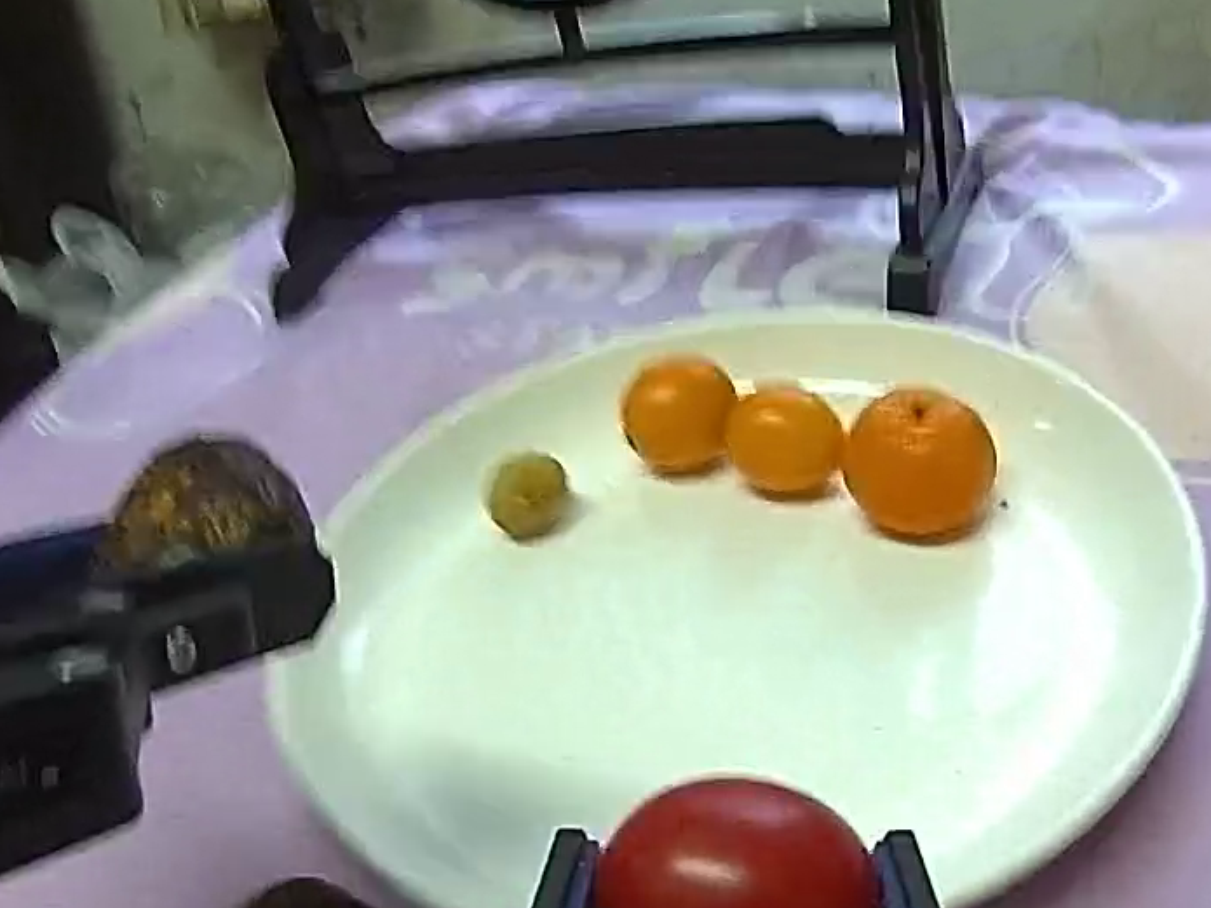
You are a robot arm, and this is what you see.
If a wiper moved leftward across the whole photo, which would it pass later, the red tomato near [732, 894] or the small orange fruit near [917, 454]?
the red tomato
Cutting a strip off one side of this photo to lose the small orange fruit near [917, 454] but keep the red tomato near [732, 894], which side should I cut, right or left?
right
